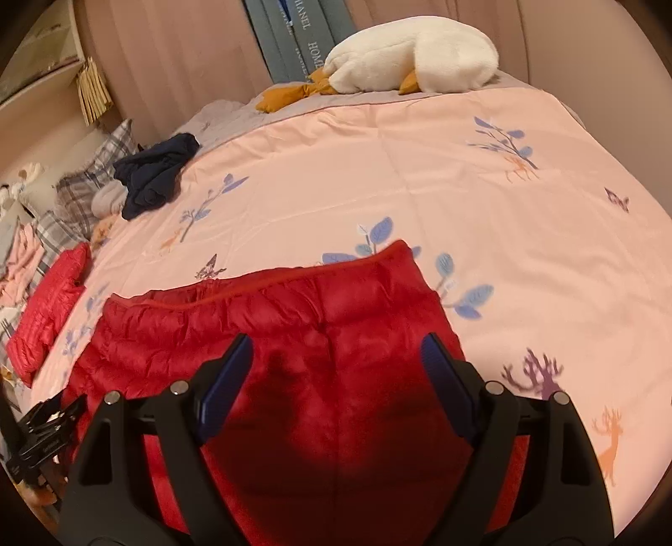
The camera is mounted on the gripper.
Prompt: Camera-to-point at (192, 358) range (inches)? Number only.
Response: 5.5

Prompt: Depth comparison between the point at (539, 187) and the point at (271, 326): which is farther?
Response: point at (539, 187)

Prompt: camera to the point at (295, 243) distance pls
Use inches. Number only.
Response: 12.0

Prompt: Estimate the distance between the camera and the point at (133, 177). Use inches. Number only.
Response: 22.0

